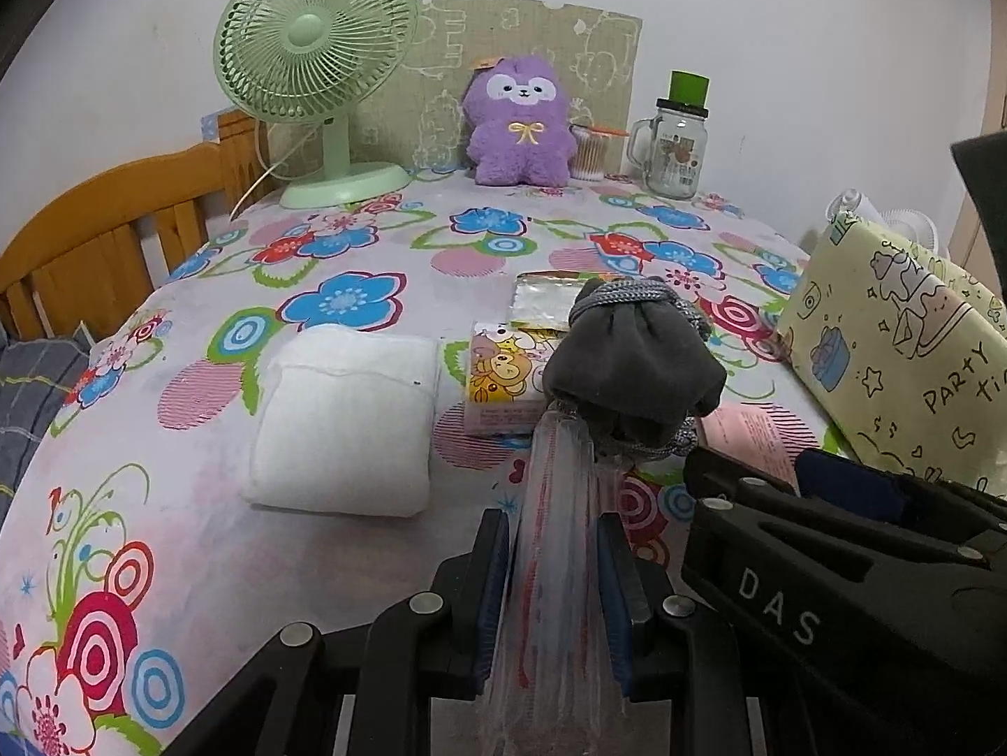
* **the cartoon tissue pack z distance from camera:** 15.9 cm
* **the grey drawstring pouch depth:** 12.6 cm
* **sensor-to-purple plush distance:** 44.0 cm
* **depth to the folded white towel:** 13.5 cm
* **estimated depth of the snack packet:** 17.7 cm
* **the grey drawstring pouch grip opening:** 5.6 cm
